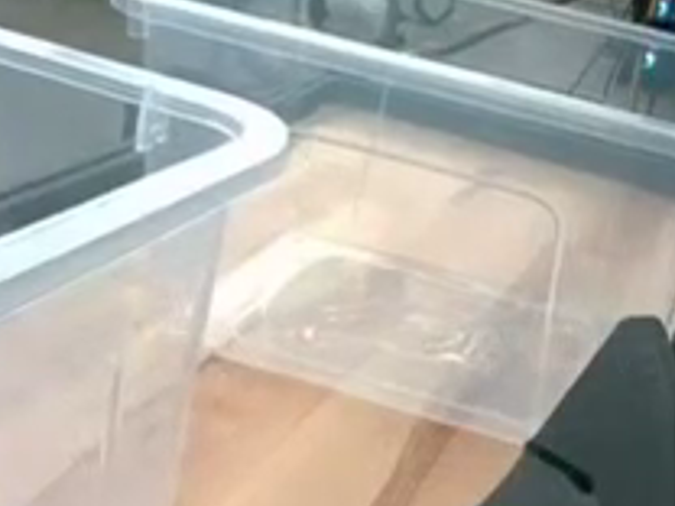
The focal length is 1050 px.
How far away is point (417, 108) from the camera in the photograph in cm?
39.2

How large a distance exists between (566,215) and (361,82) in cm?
9.1

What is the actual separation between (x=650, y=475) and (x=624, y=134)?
0.299 m

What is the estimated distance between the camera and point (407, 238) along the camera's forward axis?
42.0 cm

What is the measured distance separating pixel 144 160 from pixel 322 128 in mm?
105

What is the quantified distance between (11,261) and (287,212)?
237 millimetres

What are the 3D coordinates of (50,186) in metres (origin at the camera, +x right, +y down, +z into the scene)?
(-0.083, -0.021, 0.343)

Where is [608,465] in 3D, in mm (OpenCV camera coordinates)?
(19, 15, 73)

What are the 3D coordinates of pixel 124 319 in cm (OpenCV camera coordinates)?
(-4.5, 1.4, 25.4)

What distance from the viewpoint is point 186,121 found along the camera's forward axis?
31.1cm

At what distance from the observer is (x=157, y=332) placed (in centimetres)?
26.7

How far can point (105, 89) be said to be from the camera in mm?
324

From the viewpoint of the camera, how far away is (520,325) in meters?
0.382

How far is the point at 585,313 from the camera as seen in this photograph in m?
0.391

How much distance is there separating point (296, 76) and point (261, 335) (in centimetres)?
10.3

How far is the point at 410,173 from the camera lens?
0.407m

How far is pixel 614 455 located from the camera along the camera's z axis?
0.243 ft

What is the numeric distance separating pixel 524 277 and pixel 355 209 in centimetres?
7.3
